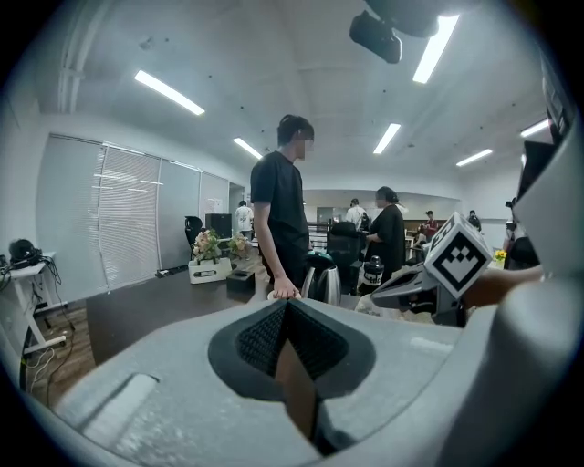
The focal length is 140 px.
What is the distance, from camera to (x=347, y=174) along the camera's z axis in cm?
403.4

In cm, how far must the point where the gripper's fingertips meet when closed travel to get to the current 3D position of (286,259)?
63.4

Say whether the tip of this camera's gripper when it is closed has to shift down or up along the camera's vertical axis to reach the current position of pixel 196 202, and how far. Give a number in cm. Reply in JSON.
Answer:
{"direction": "up", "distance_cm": 76.4}

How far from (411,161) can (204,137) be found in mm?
6285

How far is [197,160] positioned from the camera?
2.87 meters

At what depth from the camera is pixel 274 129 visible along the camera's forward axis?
3378 millimetres

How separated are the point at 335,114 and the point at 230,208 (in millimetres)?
4059

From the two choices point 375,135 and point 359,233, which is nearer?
point 359,233

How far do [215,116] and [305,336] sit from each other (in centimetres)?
413.9

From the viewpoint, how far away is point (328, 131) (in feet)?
11.03

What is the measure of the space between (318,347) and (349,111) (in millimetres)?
3998

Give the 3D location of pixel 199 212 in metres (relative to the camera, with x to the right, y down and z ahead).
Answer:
(-2.281, -0.494, 3.116)

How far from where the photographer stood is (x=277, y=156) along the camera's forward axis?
724 mm

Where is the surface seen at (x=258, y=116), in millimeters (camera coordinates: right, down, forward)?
(-784, -2930, 2858)

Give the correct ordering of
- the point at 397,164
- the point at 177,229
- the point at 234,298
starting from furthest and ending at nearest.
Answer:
the point at 397,164
the point at 177,229
the point at 234,298

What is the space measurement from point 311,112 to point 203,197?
135.75 inches

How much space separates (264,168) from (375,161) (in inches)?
182.03

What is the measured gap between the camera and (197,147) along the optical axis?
278.7 cm

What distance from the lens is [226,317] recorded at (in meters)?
0.07

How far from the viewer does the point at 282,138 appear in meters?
0.74

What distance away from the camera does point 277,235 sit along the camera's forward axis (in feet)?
2.39

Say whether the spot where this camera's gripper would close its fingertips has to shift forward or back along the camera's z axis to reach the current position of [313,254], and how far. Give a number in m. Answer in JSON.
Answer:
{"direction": "forward", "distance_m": 0.264}

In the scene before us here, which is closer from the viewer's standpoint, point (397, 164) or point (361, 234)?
point (361, 234)

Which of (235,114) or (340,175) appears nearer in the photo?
(235,114)

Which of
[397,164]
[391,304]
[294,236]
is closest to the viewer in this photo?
[391,304]

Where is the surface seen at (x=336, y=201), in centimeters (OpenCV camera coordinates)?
(164.9, -108.2, 469.2)

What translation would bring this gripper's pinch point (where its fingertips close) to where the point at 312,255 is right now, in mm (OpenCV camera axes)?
(55, 14, 265)
